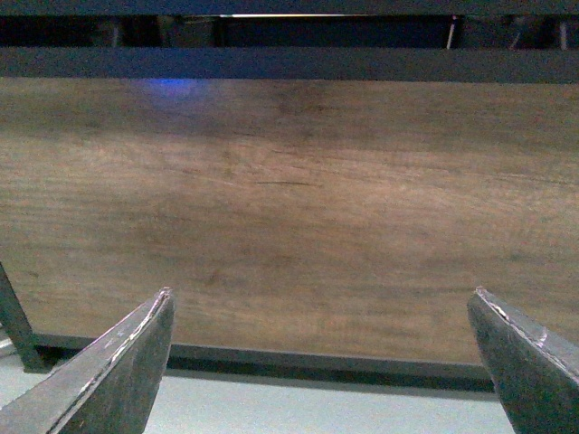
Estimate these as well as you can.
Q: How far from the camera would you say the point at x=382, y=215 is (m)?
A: approx. 0.443 meters
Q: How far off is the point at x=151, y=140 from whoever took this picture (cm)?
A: approx. 42.1 centimeters
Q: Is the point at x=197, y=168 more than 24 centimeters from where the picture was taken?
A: yes
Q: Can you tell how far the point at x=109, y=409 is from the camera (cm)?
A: approx. 7.1 centimeters
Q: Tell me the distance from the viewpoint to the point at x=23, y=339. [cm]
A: approx. 61.0 centimeters
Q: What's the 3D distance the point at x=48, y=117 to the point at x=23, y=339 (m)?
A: approx. 0.417 meters
